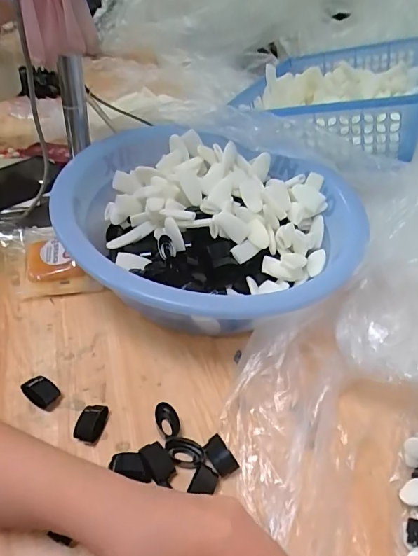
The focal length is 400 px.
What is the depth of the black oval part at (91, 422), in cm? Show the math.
Edges: (101, 405), (84, 443)
Real span: about 3.7 cm
Span in the image = sqrt((101 - 84)^2 + (443 - 405)^2) = 42 px
Distance from the camera = focal length * real span / span in the image = 400 * 3.7 / 42 = 35.2 cm
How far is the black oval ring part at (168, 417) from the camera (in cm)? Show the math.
Edges: (162, 402), (172, 437)
Real span: about 3.4 cm
Span in the image = sqrt((172 - 162)^2 + (437 - 402)^2) = 36 px
Distance from the camera = focal length * real span / span in the image = 400 * 3.4 / 36 = 37.8 cm
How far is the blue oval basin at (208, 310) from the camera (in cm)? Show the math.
Edges: (51, 189), (355, 270)
Real span: about 37.6 cm
Span in the image = sqrt((355 - 51)^2 + (270 - 189)^2) = 315 px
Distance from the camera = focal length * real span / span in the image = 400 * 37.6 / 315 = 47.7 cm
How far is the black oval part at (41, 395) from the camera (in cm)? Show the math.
Edges: (29, 379), (54, 405)
Real span: about 3.4 cm
Span in the image = sqrt((54 - 29)^2 + (405 - 379)^2) = 36 px
Distance from the camera = focal length * real span / span in the image = 400 * 3.4 / 36 = 37.8 cm
